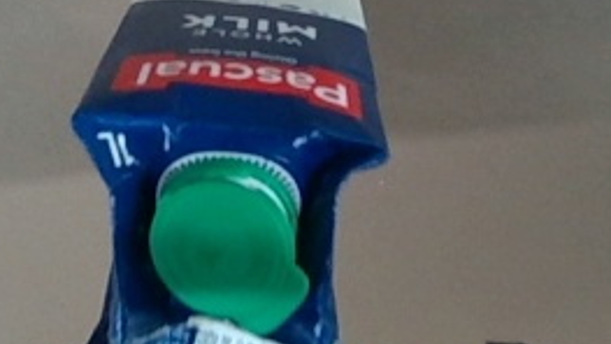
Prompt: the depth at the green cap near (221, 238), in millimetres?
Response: 179

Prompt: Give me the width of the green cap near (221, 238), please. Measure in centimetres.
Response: 2.9

